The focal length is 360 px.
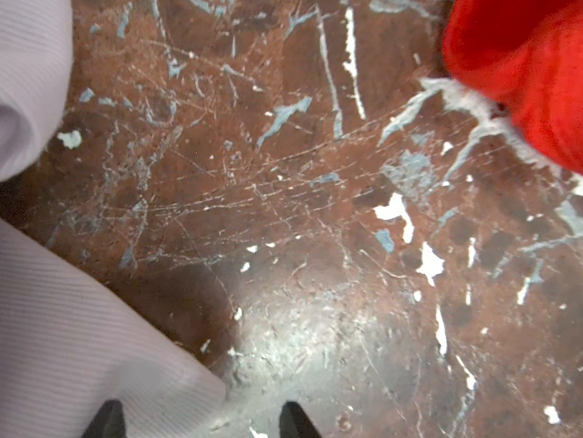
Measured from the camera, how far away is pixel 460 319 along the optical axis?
0.495 ft

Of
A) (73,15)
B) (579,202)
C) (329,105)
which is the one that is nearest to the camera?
(73,15)

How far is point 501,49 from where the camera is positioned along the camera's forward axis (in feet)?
0.418

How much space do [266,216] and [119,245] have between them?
4.8 cm

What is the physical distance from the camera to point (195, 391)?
0.106 metres

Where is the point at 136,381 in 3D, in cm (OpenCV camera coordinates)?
(-4.4, 4.3, 9.5)

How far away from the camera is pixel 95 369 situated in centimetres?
8.9

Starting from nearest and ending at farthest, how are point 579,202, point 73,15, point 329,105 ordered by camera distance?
point 73,15, point 329,105, point 579,202

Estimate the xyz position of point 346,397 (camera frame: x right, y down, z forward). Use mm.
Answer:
(18, 59, 137)

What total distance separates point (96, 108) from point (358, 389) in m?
0.125

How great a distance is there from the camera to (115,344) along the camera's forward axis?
0.092m

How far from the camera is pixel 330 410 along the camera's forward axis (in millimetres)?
135

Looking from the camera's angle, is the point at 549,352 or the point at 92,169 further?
the point at 549,352

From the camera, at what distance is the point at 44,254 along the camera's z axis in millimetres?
90

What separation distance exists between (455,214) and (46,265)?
13.7 cm

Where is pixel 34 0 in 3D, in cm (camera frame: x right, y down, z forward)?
(-6.3, -5.1, 7.8)

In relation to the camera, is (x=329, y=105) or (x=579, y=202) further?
(x=579, y=202)

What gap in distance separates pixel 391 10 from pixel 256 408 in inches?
5.19

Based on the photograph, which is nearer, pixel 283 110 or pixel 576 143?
pixel 283 110

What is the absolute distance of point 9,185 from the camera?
8.9 cm

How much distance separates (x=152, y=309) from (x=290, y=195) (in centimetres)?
5.6

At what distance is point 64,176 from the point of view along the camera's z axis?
9.5 centimetres

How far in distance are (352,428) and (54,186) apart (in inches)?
5.03
